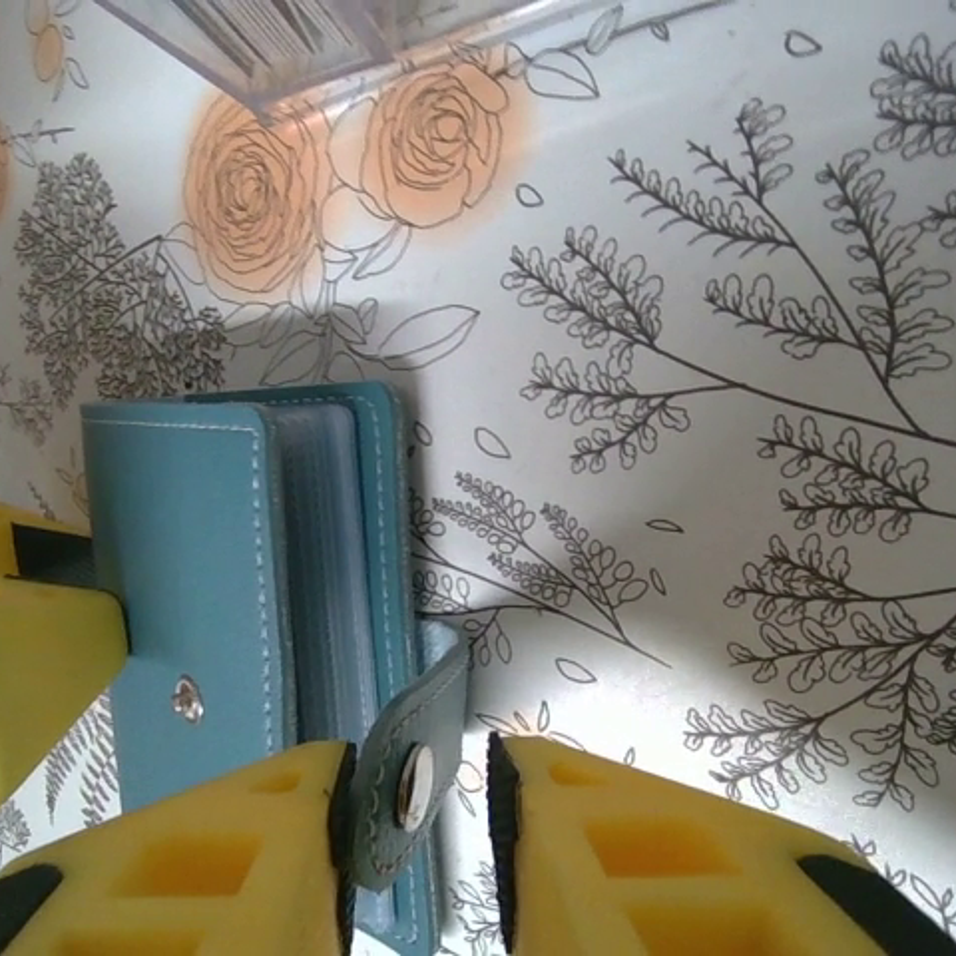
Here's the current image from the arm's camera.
Q1. How far should you strafe to line up with the box at x=309, y=60? I need it in centimeters.
A1. 1.9 cm left

Q2. Quick one: in the hand's frame, is the box at x=309, y=60 up or down from the tool line, and how far? I need it in centimeters.
A2. 8.0 cm up

